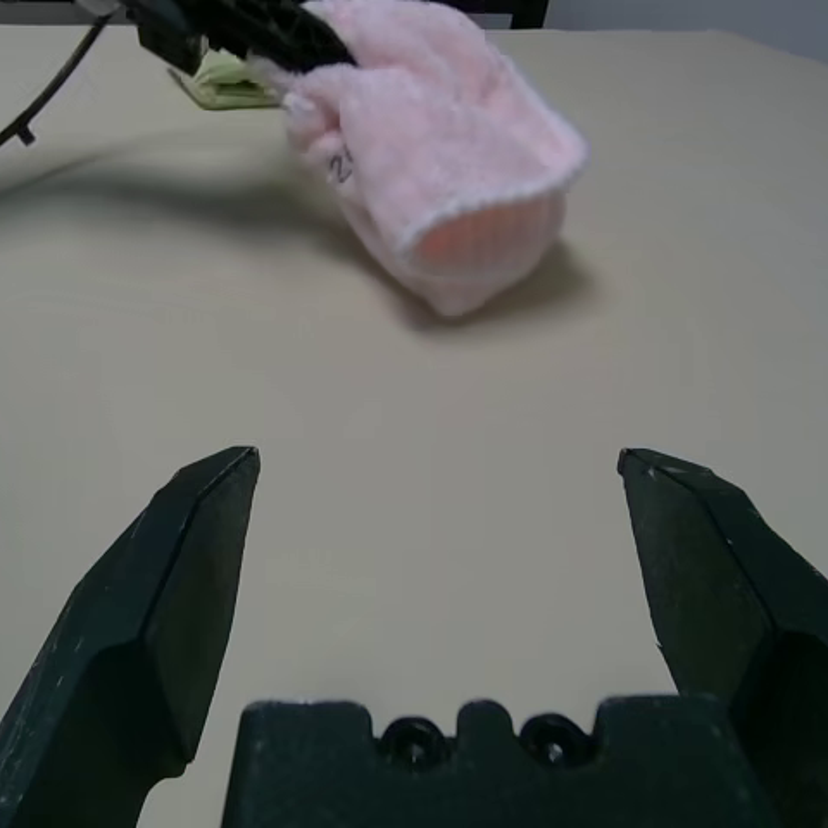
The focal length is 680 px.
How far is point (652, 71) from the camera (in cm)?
79.6
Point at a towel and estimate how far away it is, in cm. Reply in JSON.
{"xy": [444, 156], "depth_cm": 28.8}
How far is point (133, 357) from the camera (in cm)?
26.7
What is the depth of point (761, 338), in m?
0.338
